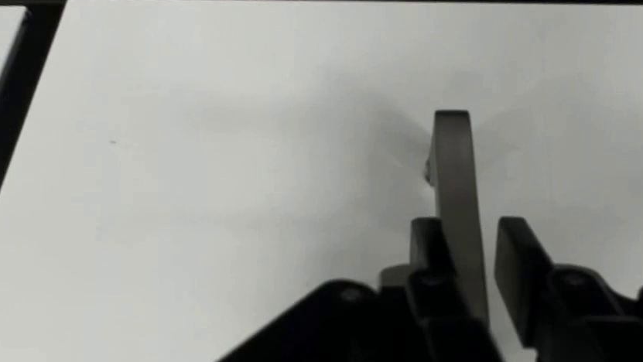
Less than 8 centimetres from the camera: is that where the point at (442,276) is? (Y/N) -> N
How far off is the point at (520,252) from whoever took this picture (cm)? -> About 14.7 centimetres from the camera.
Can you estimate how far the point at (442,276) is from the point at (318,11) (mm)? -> ~197 millimetres
